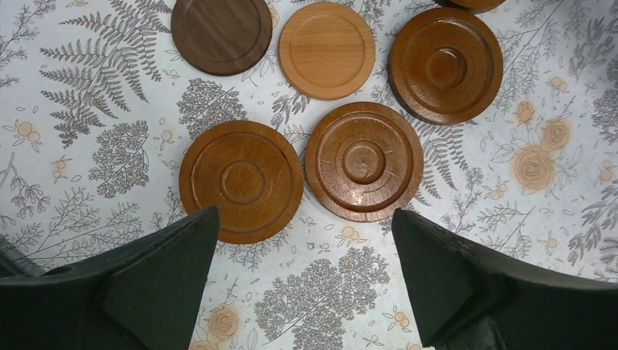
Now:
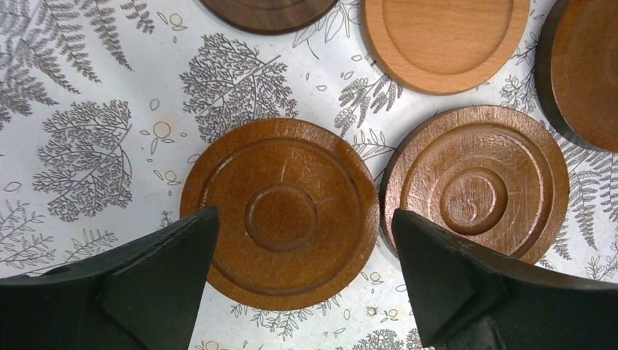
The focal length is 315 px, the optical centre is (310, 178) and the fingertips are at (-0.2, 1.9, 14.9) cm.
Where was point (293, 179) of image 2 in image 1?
[247, 156]
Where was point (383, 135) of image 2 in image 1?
[302, 127]
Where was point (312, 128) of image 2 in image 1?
[255, 125]
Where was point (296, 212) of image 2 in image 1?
[252, 179]
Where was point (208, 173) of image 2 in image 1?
[194, 157]
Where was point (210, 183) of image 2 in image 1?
[197, 163]
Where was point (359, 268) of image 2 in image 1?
[295, 210]
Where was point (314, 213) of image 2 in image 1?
[262, 177]
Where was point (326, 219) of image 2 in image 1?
[270, 180]
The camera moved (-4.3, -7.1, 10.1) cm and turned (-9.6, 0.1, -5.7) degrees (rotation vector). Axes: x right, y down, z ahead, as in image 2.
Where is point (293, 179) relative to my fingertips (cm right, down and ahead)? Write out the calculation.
Match in image 1: (247, 156)
Lens distortion: small
Corrected for the turn = (247, 156) rotated by (9.6, -0.1, 5.7) degrees = (250, 95)
Parallax in y = 95 - 179 = -84 px
Pixels from centre = 95 - 178 = -83 px
Depth = (focal length · move down - pixels from centre · move ahead) / parallax = (315 · (-7.1) - (-83) · 10.1) / (-84) = (-2236.5 - (-838.3)) / (-84) = -1398.2 / (-84) = 16.6 cm
Right of the camera = (x - centre x) · depth / focal length = (293 - 310) · 16.6 / 315 = -0.9 cm
Down from the camera = (y - centre y) · depth / focal length = (179 - 178) · 16.6 / 315 = 0.1 cm
Offset = (right, down, depth) - fingertips = (-0.9, 0.1, 16.6) - (-0.2, 1.9, 14.9) = (-0.7, -1.8, 1.7) cm
Between the fingers? no
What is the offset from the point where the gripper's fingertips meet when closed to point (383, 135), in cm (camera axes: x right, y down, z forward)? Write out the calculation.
Match in image 1: (302, 127)
Lens distortion: small
Corrected for the turn = (302, 127) rotated by (9.6, -0.1, 5.7) degrees = (309, 70)
Parallax in x = 309 - 383 = -74 px
Pixels from centre = 309 - 310 = -1 px
Depth = (focal length · move right - pixels from centre · move ahead) / parallax = (315 · (-4.3) - (-1) · 10.1) / (-74) = (-1354.5 - (-10.1)) / (-74) = -1344.4 / (-74) = 18.2 cm
Right of the camera = (x - centre x) · depth / focal length = (383 - 310) · 18.2 / 315 = 4.2 cm
Down from the camera = (y - centre y) · depth / focal length = (135 - 178) · 18.2 / 315 = -2.5 cm
Offset = (right, down, depth) - fingertips = (4.2, -2.5, 18.2) - (-0.2, 1.9, 14.9) = (4.4, -4.4, 3.3) cm
Between the fingers? no
